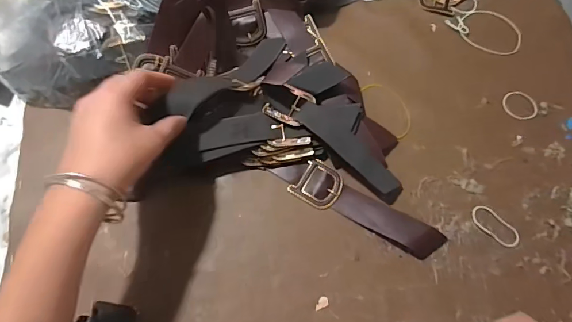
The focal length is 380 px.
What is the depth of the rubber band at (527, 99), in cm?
46.4
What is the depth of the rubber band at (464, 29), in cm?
51.5
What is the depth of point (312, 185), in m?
0.412
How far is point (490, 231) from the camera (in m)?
0.396
